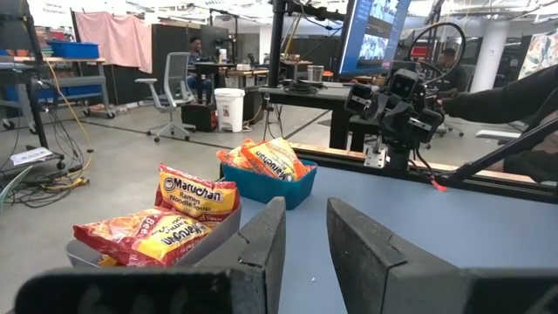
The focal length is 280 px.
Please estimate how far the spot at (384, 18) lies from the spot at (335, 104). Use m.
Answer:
0.41 metres
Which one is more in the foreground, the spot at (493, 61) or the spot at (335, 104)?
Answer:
the spot at (335, 104)
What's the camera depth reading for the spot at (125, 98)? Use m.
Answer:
4.88 metres
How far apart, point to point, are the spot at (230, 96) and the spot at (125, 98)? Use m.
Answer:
2.20 metres
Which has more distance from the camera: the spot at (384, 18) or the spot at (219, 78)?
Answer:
the spot at (219, 78)
